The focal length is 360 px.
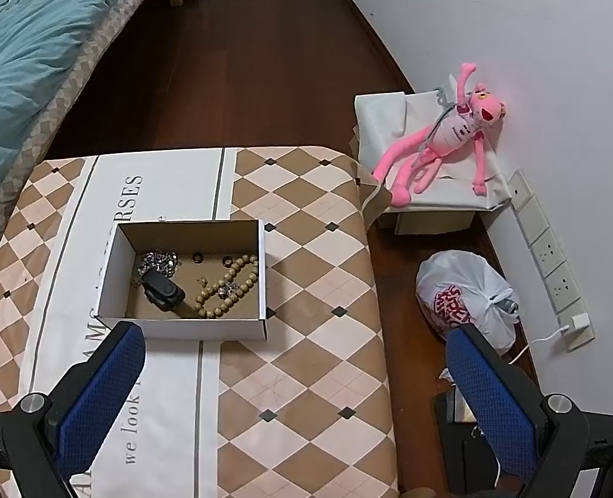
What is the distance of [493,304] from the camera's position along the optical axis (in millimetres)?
731

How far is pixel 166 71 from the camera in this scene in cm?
145.0

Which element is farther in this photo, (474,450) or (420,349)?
(420,349)

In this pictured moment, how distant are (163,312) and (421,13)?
1.294 metres

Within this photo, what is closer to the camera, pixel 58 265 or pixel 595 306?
pixel 58 265

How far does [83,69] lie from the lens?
74.8 centimetres

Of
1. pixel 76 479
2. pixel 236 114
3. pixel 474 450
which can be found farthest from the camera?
pixel 236 114

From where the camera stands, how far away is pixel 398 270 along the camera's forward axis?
974 mm

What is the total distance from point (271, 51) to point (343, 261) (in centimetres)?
148.0

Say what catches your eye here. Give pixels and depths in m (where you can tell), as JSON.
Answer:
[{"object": "open cardboard box", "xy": [257, 268]}, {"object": "silver chain", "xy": [158, 260]}, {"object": "patterned cloth", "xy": [297, 351], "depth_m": 0.401}, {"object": "white plastic bag", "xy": [464, 301], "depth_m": 0.720}, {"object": "pink plush toy", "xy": [450, 139], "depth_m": 0.867}, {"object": "wooden bead bracelet", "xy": [230, 285]}]

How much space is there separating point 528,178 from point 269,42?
143.7 centimetres

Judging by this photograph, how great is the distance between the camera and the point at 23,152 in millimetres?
550

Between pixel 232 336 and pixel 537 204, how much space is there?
72.6 cm

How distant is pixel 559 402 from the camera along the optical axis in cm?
6.8

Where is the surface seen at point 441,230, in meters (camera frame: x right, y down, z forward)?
(0.366, -0.046, 0.940)

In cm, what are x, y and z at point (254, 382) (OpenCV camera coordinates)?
(-5.6, 14.8, 37.9)

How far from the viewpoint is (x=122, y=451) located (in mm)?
319

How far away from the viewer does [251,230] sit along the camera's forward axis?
41.9cm
